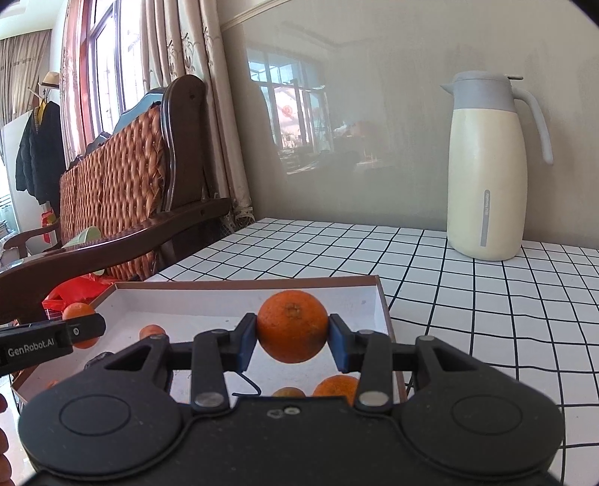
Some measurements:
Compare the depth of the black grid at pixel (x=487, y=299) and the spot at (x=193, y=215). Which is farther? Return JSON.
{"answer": "spot at (x=193, y=215)"}
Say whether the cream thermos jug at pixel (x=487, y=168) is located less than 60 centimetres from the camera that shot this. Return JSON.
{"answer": true}
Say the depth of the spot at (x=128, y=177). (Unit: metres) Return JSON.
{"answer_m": 0.667}
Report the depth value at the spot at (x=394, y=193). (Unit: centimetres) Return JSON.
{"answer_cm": 51.3}
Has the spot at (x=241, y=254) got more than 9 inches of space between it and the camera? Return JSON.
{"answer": true}
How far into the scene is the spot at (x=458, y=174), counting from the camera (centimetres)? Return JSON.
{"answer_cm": 32.8}
